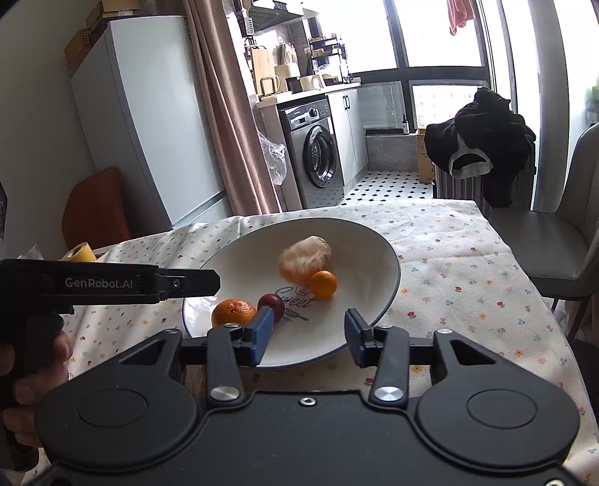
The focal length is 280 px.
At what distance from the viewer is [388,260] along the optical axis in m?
0.246

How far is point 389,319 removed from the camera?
0.230 metres

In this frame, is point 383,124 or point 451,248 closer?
point 451,248

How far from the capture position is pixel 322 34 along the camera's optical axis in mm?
2190

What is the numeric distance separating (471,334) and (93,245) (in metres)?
1.276

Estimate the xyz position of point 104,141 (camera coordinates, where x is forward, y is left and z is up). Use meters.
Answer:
(0.885, 0.861, 0.446)

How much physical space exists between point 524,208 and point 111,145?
1707 millimetres

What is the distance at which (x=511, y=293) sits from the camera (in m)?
0.211

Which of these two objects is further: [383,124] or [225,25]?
[383,124]

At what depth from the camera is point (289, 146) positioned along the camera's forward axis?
1.556 m

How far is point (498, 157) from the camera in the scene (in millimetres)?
784

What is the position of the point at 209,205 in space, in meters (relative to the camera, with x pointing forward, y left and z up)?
(1.123, 0.418, 0.175)

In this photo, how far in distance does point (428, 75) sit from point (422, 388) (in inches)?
103.77

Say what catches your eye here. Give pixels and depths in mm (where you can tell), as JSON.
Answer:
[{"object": "dark red fruit", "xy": [272, 302]}, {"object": "white bowl", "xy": [378, 254], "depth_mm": 262}, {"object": "blurred peeled fruit", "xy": [305, 258], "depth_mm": 272}]

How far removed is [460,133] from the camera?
86.2cm

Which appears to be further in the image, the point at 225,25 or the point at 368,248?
the point at 225,25

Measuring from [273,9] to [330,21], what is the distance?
42.12 inches

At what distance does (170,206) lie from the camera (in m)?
0.955
